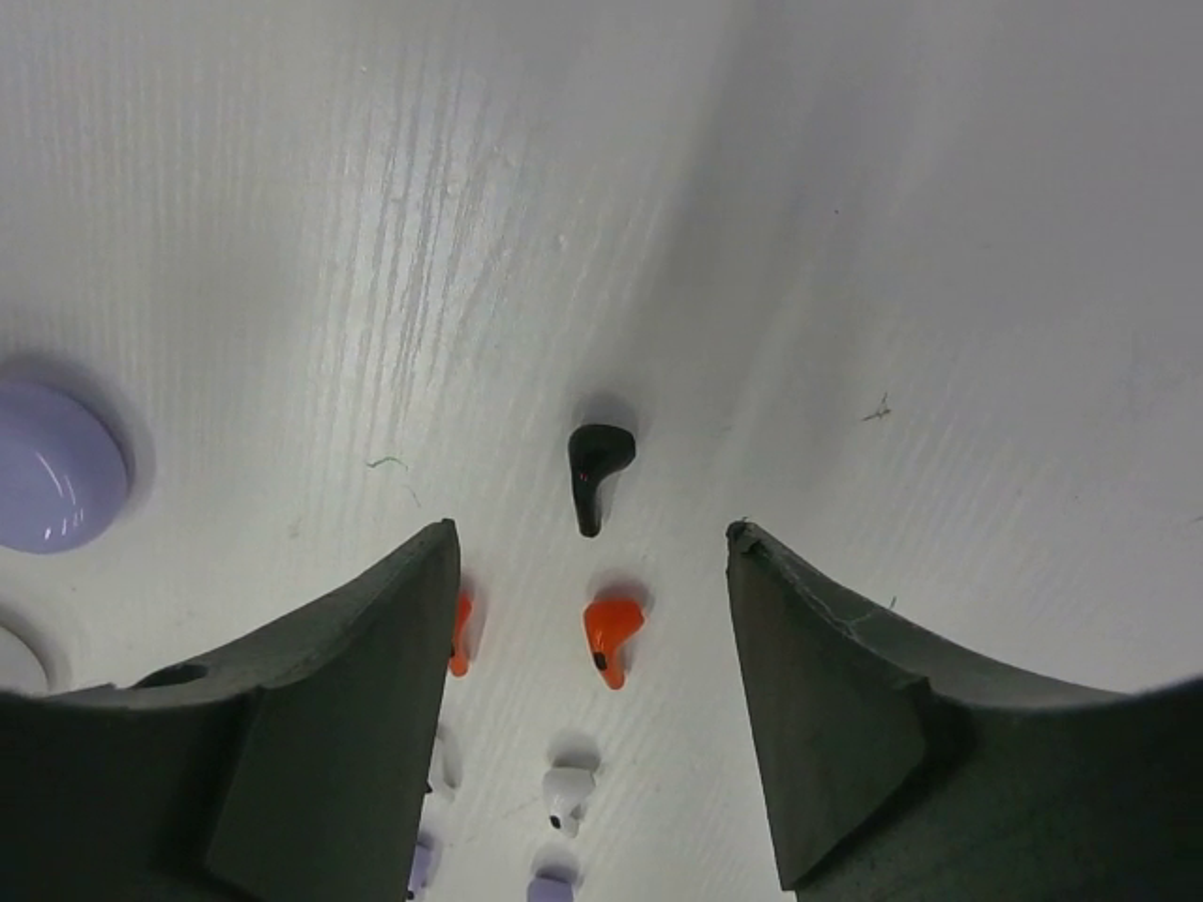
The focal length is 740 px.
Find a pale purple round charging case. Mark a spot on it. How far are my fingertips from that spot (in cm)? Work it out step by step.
Where the fingertips would meet: pixel (592, 536), depth ≈ 14.9 cm
Pale purple round charging case: pixel (64, 478), depth ≈ 18.5 cm
Ahead = object depth - fingertip depth = 18.5 - 14.9 = 3.6 cm
Right of the fingertips ≈ -13.5 cm
Down from the fingertips ≈ -1.0 cm
Straight-line distance = √(ahead² + right² + down²) = √(3.6² + (-13.5)² + (-1.0)²) = 14.0 cm
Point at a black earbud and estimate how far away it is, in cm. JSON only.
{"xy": [598, 450], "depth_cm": 17.7}
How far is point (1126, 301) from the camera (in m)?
0.155
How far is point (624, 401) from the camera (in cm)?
17.9
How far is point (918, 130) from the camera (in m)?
0.146
